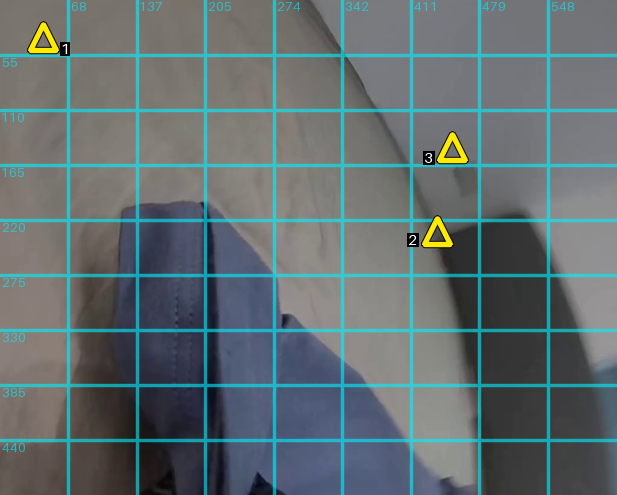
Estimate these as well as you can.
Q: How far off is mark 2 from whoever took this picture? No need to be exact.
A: Roughly 175 cm.
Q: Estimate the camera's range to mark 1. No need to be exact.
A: Approximately 12 cm.
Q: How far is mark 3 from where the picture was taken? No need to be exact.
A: It's 144 cm away.
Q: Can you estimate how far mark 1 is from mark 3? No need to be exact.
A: roughly 157 cm
